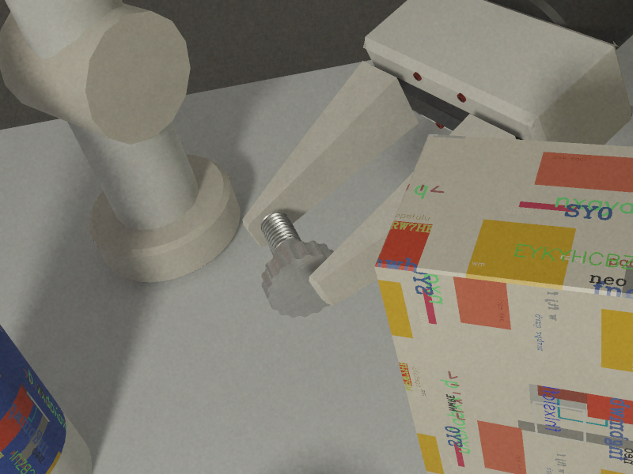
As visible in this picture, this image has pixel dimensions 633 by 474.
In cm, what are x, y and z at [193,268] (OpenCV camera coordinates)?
(-8.9, 2.3, 66.2)

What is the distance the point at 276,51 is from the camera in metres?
2.460

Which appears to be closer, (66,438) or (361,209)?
(66,438)

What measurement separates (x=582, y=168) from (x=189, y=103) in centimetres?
60.5

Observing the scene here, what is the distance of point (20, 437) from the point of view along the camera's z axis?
1.622ft

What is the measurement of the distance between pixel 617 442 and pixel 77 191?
58.3 cm

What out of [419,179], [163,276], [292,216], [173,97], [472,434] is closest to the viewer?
[419,179]

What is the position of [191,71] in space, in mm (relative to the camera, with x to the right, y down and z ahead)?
(-339, -451, 2482)

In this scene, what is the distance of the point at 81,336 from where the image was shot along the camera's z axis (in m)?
0.648

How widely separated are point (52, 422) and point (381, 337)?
8.20 inches

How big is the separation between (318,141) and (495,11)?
0.111 meters

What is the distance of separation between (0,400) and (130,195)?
200mm

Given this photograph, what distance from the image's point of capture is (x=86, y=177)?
0.779m

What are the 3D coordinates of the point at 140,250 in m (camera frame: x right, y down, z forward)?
(-0.125, 0.010, 0.647)

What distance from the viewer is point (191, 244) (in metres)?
0.649

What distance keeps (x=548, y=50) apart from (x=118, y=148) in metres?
0.302

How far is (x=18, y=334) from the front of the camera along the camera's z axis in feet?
2.176

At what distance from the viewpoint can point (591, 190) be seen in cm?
25.2

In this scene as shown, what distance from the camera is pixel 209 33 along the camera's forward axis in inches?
102.47

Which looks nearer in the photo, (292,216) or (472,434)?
(472,434)

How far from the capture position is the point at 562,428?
0.907ft

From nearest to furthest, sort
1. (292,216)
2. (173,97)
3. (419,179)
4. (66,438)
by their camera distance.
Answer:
(419,179), (292,216), (66,438), (173,97)
